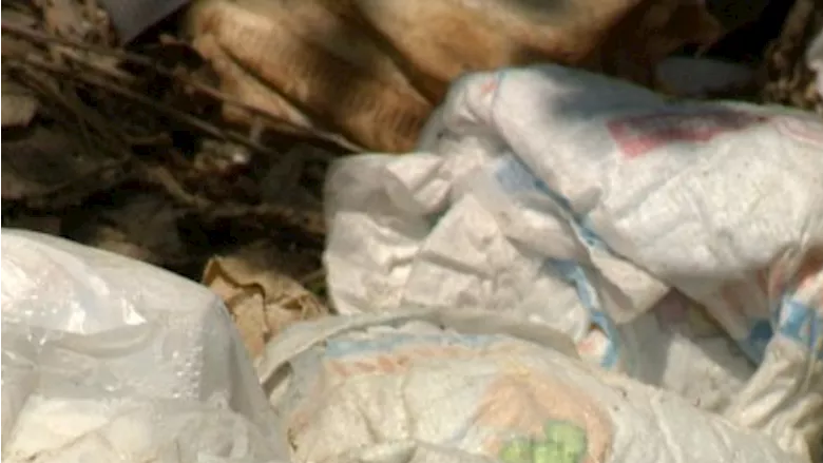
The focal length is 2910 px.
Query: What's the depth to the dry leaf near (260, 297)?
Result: 78.5 centimeters
